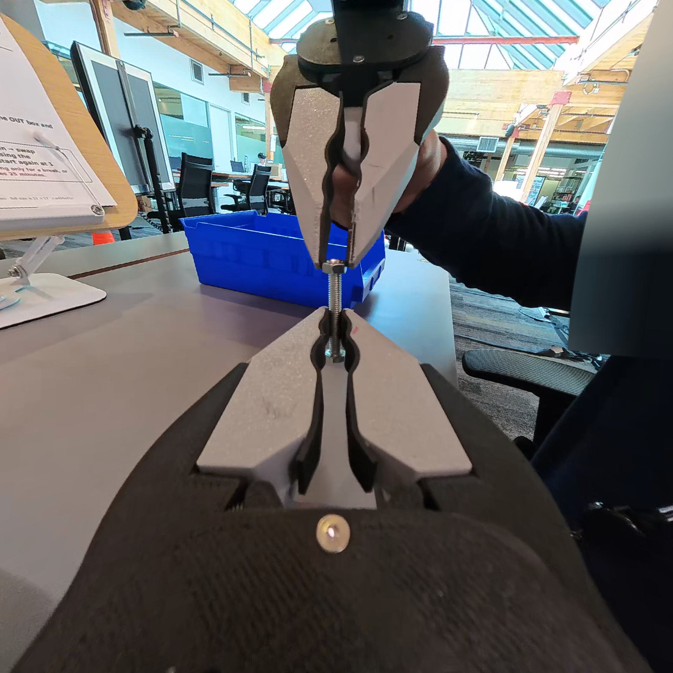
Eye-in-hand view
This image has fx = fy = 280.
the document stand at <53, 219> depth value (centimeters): 29.6
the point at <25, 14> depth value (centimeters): 443.7
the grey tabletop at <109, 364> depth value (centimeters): 27.4
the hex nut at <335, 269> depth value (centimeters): 12.1
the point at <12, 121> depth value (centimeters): 29.7
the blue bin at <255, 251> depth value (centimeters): 41.2
